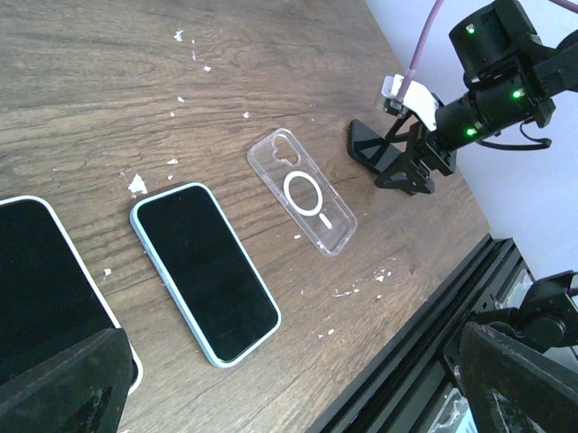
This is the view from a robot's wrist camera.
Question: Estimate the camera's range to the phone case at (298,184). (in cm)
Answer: Around 41.5 centimetres

